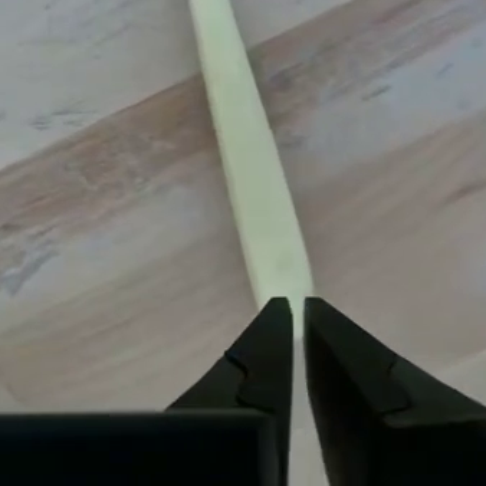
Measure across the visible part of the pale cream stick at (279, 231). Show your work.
Actual size: about 1.8 cm
Edges: (241, 239), (300, 227)
Apparent size = sqrt((300 - 241)^2 + (239 - 227)^2) = 60 px
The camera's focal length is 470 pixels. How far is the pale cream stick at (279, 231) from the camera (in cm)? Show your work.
Depth = focal length * actual size / apparent size = 470 * 1.8 / 60 = 14.1 cm
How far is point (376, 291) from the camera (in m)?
0.17
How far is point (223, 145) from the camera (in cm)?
13.4
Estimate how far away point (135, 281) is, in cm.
15.5
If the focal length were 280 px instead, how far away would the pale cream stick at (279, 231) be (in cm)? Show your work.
Depth = focal length * actual size / apparent size = 280 * 1.8 / 60 = 8.4 cm
